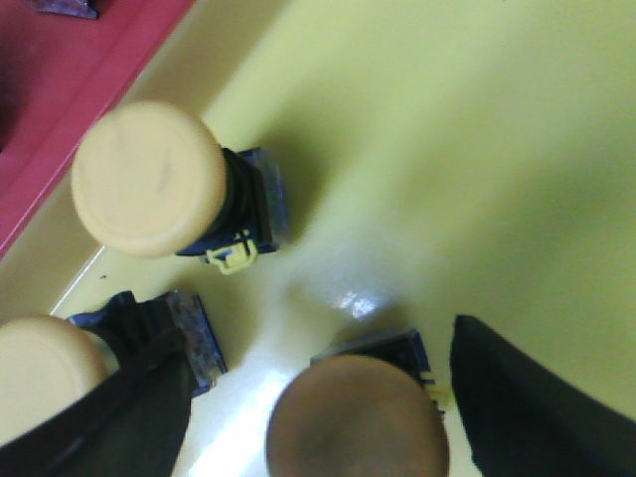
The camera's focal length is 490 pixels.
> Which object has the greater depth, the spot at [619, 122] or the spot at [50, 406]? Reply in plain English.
It would be the spot at [619, 122].
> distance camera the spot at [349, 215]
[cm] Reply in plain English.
Somewhere near 18.0 cm.
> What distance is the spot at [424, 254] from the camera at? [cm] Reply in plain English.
Maybe 17.3 cm.
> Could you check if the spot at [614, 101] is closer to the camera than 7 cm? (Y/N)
N.
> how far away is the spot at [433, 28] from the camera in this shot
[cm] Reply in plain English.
Somewhere near 17.9 cm.
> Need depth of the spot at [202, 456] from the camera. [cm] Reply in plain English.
Depth: 18.4 cm.
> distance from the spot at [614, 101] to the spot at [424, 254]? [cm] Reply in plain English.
Somewhere around 8.0 cm.
